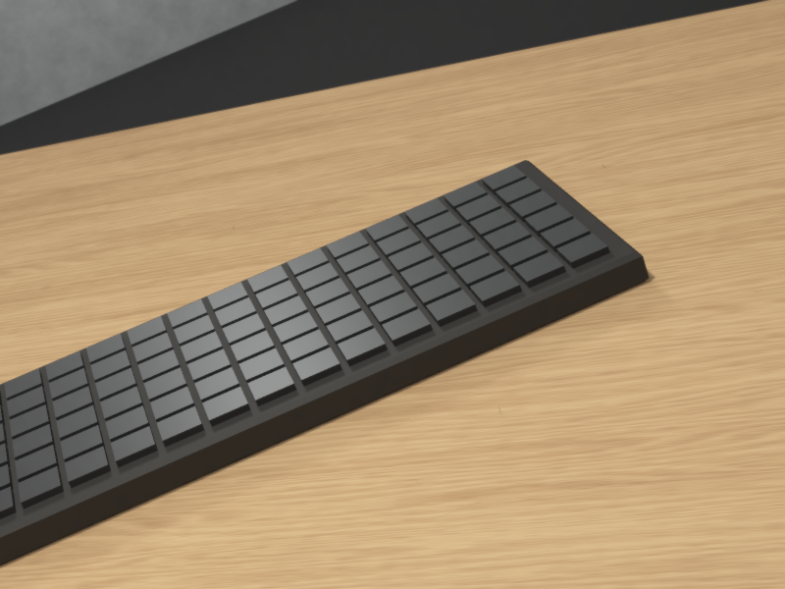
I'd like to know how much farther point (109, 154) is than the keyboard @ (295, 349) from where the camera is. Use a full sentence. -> The distance from the camera to point (109, 154) exceeds that to the keyboard @ (295, 349) by 349 mm.
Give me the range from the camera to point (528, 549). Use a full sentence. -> The scene depth at point (528, 549) is 521 mm.
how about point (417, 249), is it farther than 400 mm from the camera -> Yes
